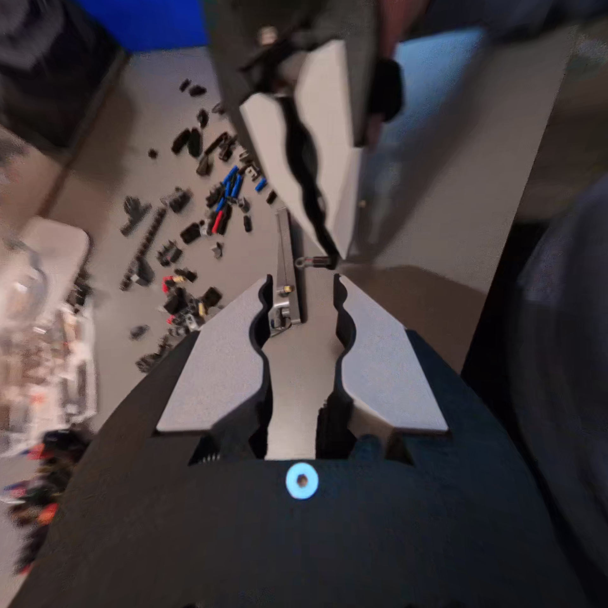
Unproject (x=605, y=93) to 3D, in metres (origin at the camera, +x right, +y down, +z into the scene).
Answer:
(0.990, -0.690, 0.836)

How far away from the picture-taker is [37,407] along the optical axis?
29.2 cm

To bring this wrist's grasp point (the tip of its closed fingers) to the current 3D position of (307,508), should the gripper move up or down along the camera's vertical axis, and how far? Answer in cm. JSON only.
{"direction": "down", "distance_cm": 5.2}

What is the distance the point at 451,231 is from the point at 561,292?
7.3 centimetres

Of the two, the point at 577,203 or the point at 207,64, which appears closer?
the point at 577,203

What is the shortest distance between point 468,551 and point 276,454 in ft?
0.556

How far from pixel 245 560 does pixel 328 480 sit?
0.058ft

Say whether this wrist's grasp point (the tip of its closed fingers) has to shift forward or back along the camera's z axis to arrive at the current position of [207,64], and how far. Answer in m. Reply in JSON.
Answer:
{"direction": "forward", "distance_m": 0.186}

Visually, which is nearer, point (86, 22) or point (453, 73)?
point (453, 73)

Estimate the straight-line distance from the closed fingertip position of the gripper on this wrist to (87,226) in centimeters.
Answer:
36.4

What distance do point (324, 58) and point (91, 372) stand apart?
1.119 feet

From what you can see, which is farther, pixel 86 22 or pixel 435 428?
pixel 86 22

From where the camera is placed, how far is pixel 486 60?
205 millimetres

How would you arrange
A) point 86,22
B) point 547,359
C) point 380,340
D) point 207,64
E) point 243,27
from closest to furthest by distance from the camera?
1. point 380,340
2. point 243,27
3. point 547,359
4. point 207,64
5. point 86,22

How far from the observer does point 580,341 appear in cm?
13.8

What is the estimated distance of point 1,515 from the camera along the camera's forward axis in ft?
0.907

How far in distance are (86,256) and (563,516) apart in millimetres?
512

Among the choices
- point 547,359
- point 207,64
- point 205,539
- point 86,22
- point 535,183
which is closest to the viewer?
point 205,539

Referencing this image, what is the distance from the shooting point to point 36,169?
442 mm

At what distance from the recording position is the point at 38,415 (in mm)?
288

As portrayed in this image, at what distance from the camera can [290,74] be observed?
0.136 metres

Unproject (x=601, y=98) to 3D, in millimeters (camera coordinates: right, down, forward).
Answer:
(979, -676, 838)

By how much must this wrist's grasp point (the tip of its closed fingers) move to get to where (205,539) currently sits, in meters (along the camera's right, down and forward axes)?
(-0.016, 0.054, -0.110)

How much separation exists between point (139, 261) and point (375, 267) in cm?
25.4

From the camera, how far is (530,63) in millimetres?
192

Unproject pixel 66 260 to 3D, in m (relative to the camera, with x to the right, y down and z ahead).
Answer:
(-0.317, -0.058, 0.340)

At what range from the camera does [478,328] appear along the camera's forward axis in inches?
7.31
